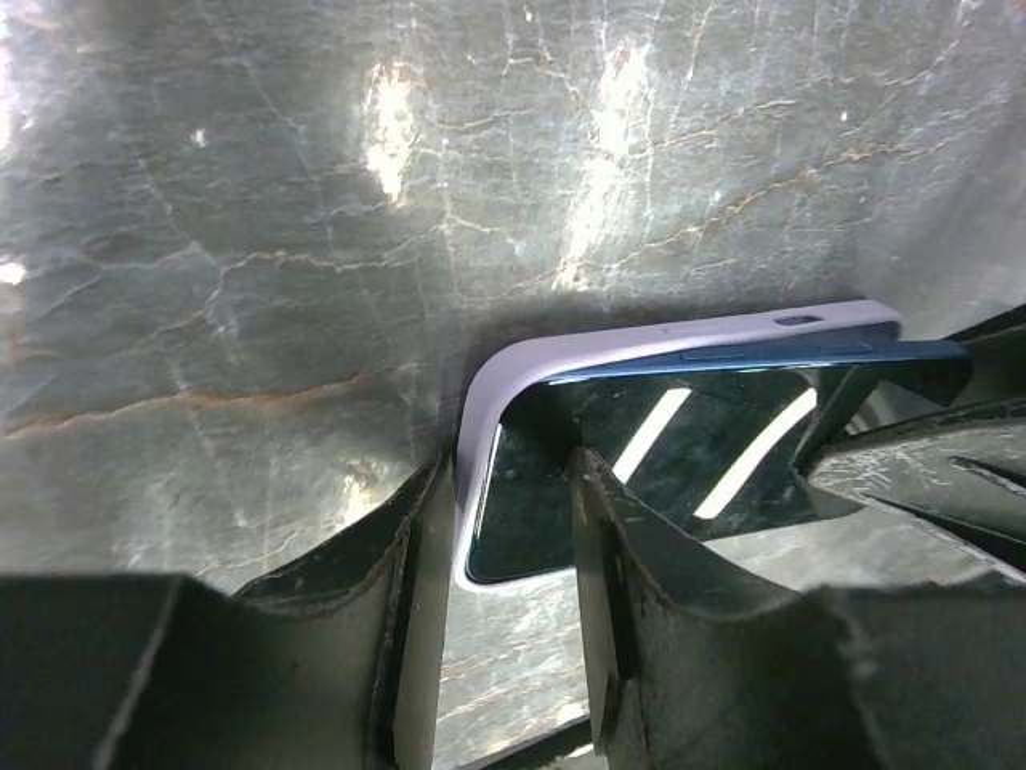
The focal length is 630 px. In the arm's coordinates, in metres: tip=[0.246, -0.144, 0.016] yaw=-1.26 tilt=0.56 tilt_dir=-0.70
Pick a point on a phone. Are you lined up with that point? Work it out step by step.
Phone: pixel (699, 429)
Where the gripper would land: (514, 466)
Gap right in the picture ≈ 0.047 m
Gap up in the picture ≈ 0.001 m
Picture right, in the arm's axes = (cos(yaw), sin(yaw)) = (cos(-1.26), sin(-1.26)) = (0.306, -0.952)
Picture up, in the arm's axes = (-sin(yaw), cos(yaw)) = (0.952, 0.306)
Move = gap right * picture right + gap up * picture up = 0.047 * (0.306, -0.952) + 0.001 * (0.952, 0.306) = (0.015, -0.044) m
Goal = tip + move = (0.246, -0.144) + (0.015, -0.044) = (0.261, -0.188) m
Distance to move = sqrt(0.015^2 + (-0.044)^2) = 0.046 m
Lined up (within 0.02 m)? 0.046 >= 0.02, so no
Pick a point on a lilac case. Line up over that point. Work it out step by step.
Lilac case: pixel (529, 361)
Where the gripper would land: (514, 466)
Gap right in the picture ≈ 0.004 m
Gap up in the picture ≈ 0.028 m
Picture right, in the arm's axes = (cos(yaw), sin(yaw)) = (cos(-1.26), sin(-1.26)) = (0.306, -0.952)
Picture up, in the arm's axes = (-sin(yaw), cos(yaw)) = (0.952, 0.306)
Move = gap right * picture right + gap up * picture up = 0.004 * (0.306, -0.952) + 0.028 * (0.952, 0.306) = (0.028, 0.005) m
Goal = tip + move = (0.246, -0.144) + (0.028, 0.005) = (0.274, -0.139) m
Distance to move = sqrt(0.028^2 + 0.005^2) = 0.028 m
Already lined up (within 0.02 m)? 0.028 >= 0.02, so no
